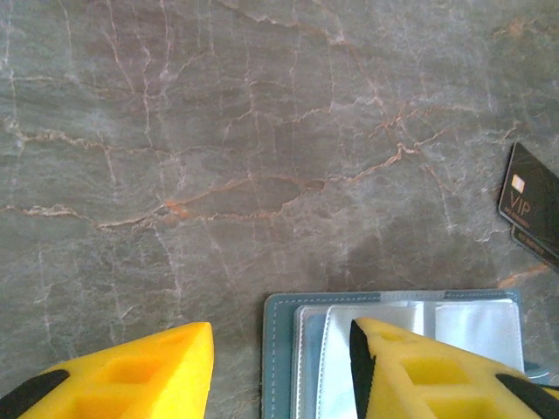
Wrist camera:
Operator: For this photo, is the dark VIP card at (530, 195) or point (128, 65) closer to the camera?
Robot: Point (128, 65).
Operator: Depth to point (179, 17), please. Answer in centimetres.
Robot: 14.7 cm.
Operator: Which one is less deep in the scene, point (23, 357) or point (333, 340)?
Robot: Point (23, 357).
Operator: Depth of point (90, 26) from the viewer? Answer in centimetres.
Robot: 13.2 cm.
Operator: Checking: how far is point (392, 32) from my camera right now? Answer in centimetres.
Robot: 19.6 cm.
